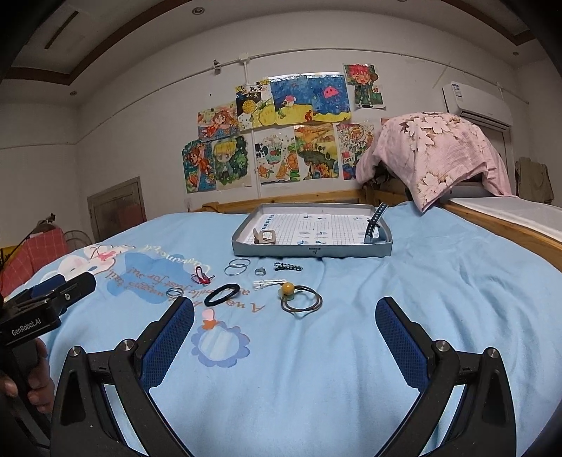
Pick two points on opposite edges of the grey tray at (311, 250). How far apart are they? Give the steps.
Actual span ≈ 37.4 cm
Opposite edges: (236, 229), (391, 231)
Apparent span = sqrt((391 - 236)^2 + (231 - 229)^2) = 155 px
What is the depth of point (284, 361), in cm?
18.7
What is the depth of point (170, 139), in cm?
136.8
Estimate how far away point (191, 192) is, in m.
1.464
